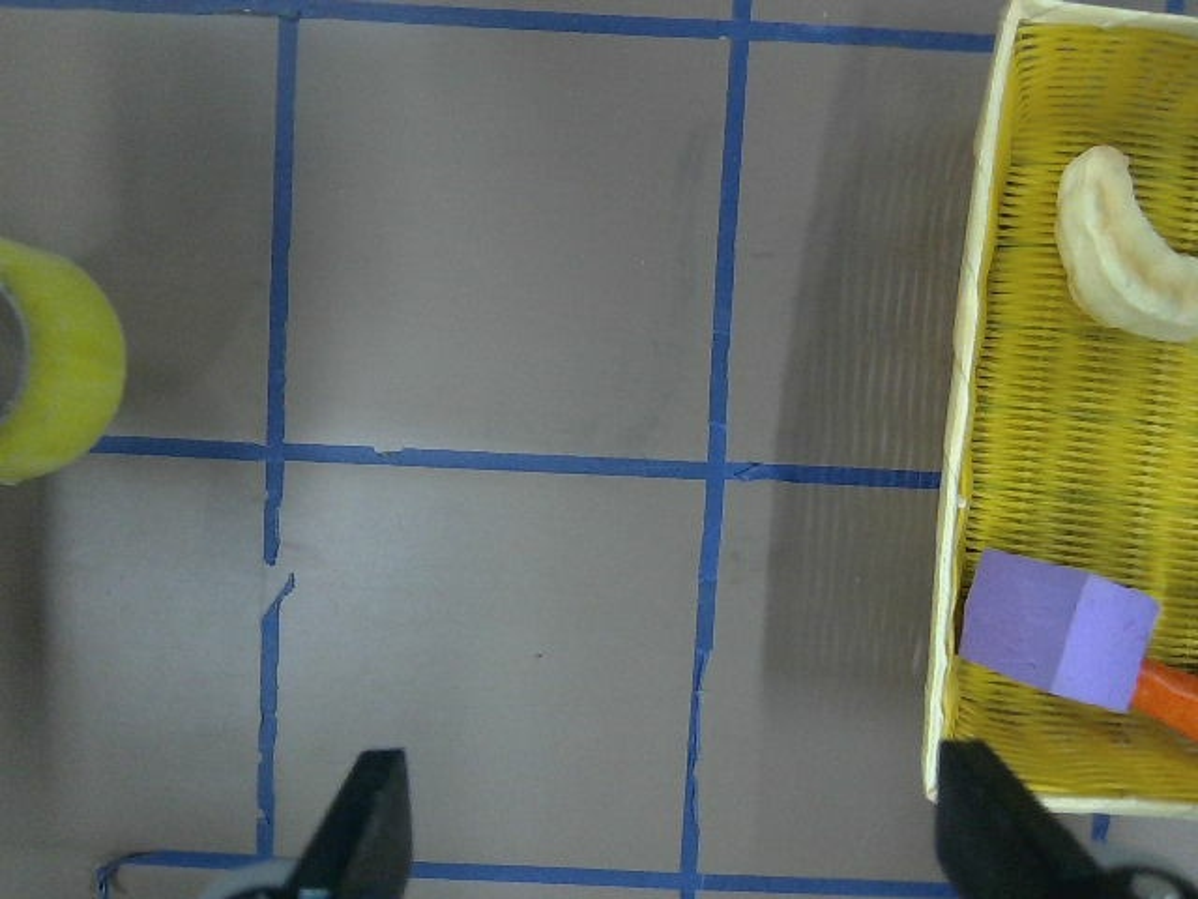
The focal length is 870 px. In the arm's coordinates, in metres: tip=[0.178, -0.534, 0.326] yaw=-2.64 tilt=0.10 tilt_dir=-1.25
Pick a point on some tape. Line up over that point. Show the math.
Tape: at (60, 328)
Going straight down, the gripper lands at: (620, 551)
Gap right in the image ≈ -0.238 m
Gap up in the image ≈ 0.115 m
Image right, in the arm's axes = (cos(yaw), sin(yaw)) = (cos(-2.64), sin(-2.64)) = (-0.877, -0.481)
Image up, in the arm's axes = (-sin(yaw), cos(yaw)) = (0.481, -0.877)
Move = gap right · image right + gap up · image up = -0.238 · (-0.877, -0.481) + 0.115 · (0.481, -0.877) = (0.264, 0.014) m
Target = tip + move = (0.178, -0.534) + (0.264, 0.014) = (0.442, -0.520) m
Length of the move = √(0.264² + 0.014²) = 0.264 m
Lined up before the move (within 0.02 m)? 0.264 ≥ 0.02, so no
